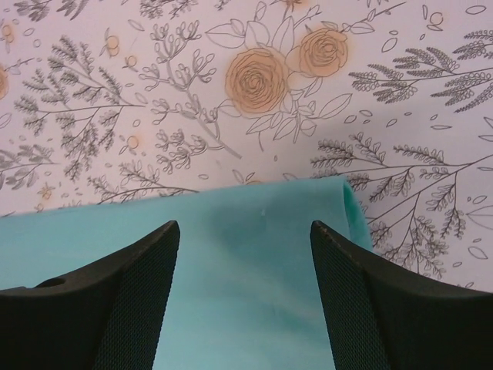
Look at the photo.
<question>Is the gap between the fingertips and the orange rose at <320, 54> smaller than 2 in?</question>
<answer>no</answer>
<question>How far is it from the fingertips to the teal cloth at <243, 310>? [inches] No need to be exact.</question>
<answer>3 in</answer>
